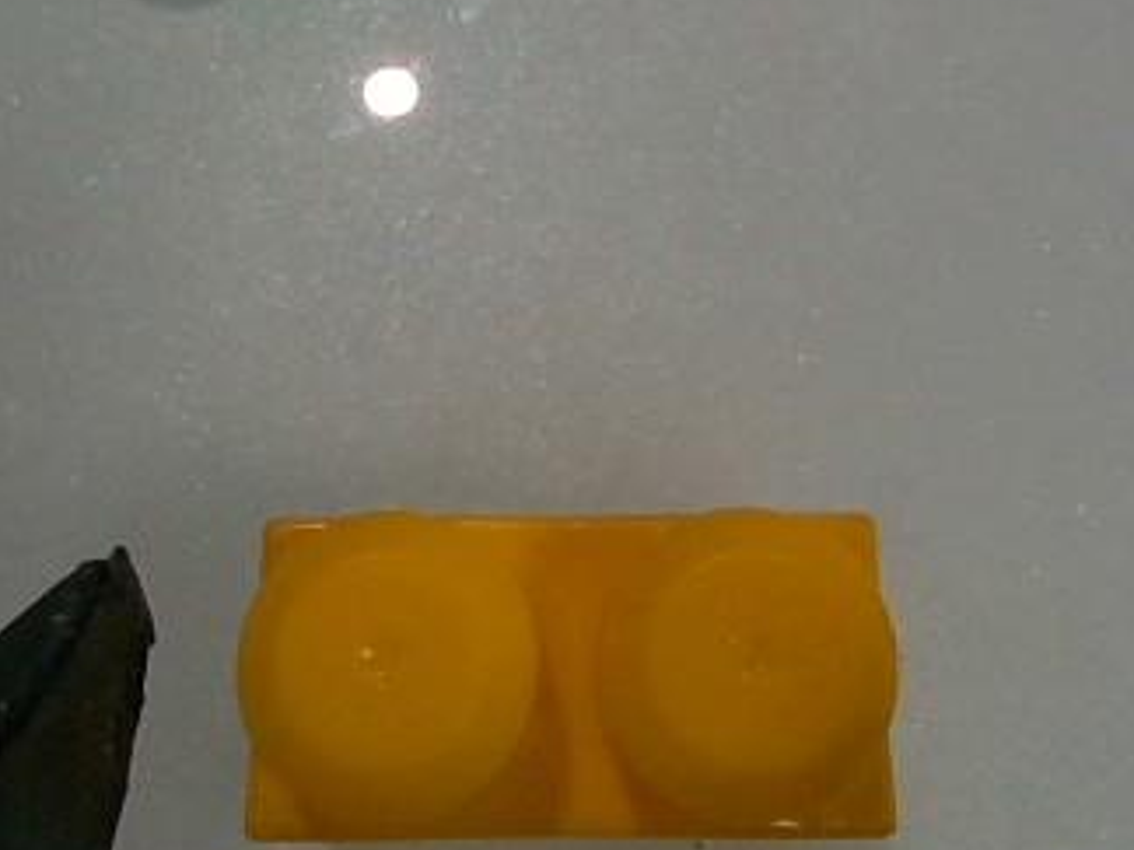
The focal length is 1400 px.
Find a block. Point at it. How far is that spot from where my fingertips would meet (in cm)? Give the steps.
Where the fingertips would meet: pixel (668, 539), depth: about 10.2 cm
Block: pixel (449, 676), depth: about 11.7 cm
Ahead = object depth - fingertip depth = 11.7 - 10.2 = 1.5 cm
Right of the fingertips: about -1.7 cm
Down from the fingertips: about 1.5 cm
Straight-line distance = sqrt(ahead^2 + right^2 + down^2) = sqrt(1.5^2 + (-1.7)^2 + 1.5^2) = 2.7 cm
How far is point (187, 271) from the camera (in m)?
0.198
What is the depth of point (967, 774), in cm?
17.1
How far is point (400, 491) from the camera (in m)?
0.185
